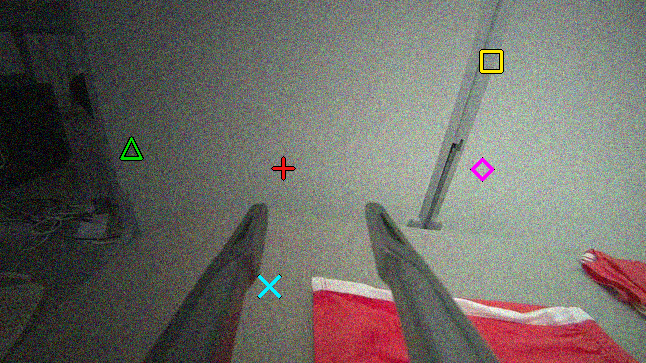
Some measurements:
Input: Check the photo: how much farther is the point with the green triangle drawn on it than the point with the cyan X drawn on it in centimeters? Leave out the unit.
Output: 39.7
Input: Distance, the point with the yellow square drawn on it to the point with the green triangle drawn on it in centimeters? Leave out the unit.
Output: 102.5
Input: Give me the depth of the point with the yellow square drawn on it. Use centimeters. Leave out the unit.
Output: 61.1
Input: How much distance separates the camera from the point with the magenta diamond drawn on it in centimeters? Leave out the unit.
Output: 73.3
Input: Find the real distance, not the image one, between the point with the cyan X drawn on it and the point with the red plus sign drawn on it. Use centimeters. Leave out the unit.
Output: 46.1
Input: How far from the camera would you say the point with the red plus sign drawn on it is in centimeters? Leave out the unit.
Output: 74.0
